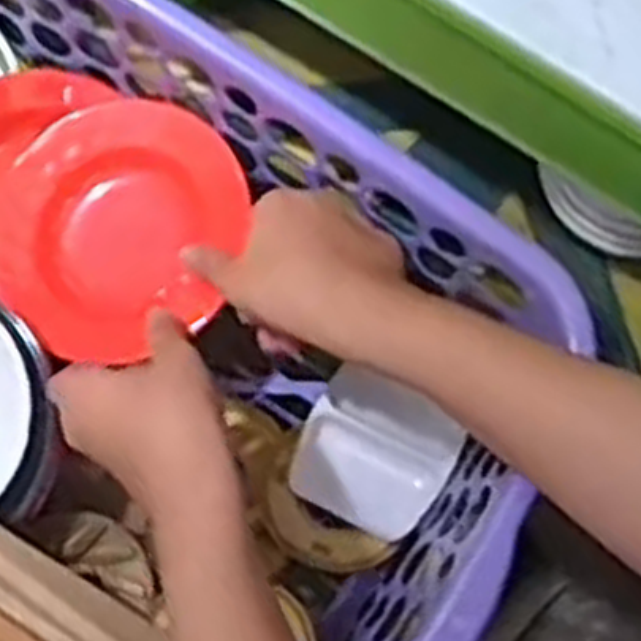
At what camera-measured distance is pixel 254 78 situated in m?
0.58

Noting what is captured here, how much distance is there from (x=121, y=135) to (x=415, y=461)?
22.8cm

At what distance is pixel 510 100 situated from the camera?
509 mm

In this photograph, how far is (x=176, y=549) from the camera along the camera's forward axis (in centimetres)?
49.4

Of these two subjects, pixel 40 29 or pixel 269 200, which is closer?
pixel 269 200

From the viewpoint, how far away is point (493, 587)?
523 mm

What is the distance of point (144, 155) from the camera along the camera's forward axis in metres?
0.65

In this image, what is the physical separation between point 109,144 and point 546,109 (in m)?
0.25

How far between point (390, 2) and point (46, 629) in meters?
0.32

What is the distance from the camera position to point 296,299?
545 mm

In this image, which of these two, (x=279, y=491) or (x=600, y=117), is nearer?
(x=600, y=117)

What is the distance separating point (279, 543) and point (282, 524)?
1.0 centimetres

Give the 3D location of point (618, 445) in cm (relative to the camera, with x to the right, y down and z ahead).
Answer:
(10.8, 4.6, 46.4)

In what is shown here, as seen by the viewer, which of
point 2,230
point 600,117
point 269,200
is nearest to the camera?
point 600,117

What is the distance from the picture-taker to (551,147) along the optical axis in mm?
513

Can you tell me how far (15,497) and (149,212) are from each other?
16.2cm

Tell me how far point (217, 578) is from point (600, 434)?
15.6 centimetres

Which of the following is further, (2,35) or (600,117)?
(2,35)

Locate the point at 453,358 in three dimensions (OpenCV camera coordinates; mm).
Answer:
(52, 15, 503)

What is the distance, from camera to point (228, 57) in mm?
587

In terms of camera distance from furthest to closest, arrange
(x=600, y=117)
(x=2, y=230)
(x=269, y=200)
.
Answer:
1. (x=2, y=230)
2. (x=269, y=200)
3. (x=600, y=117)

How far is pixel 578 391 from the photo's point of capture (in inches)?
18.80

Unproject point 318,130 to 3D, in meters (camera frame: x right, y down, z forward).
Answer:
(-0.001, -0.087, 0.580)
